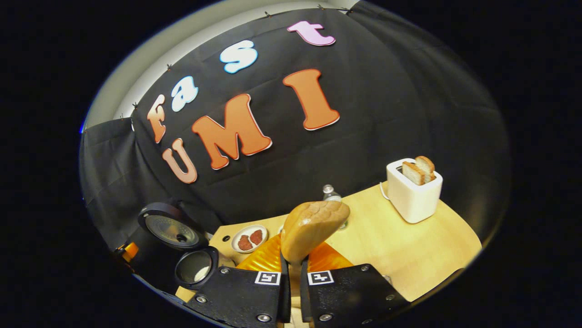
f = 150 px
Say the depth of the toaster @ (x=413, y=191). Report lengths in cm. A rough figure will do. Tell me briefly.
The toaster @ (x=413, y=191) sits about 28 cm away.
Say the depth of point (x=235, y=84). Report lengths in cm. A rough figure will do. Tell me briefly.
Point (x=235, y=84) sits about 53 cm away.
Say the depth of point (x=345, y=143). Report lengths in cm. A rough figure will do. Tell me briefly.
Point (x=345, y=143) sits about 60 cm away.
Say the depth of point (x=402, y=99). Report lengths in cm. A rough figure will do. Tell me briefly.
Point (x=402, y=99) sits about 47 cm away.
Say the depth of point (x=274, y=274). Report lengths in cm. A rough figure will do. Tell me briefly.
Point (x=274, y=274) sits about 7 cm away.
Say the depth of point (x=365, y=93). Report lengths in cm. A rough figure will do. Tell me briefly.
Point (x=365, y=93) sits about 50 cm away.
depth from camera for point (x=182, y=243)
Report lengths in cm. A rough figure will do. Tell me briefly.
Approximately 30 cm.
Is point (x=334, y=245) less than 20 cm away from where the picture was taken? (Y/N)
N
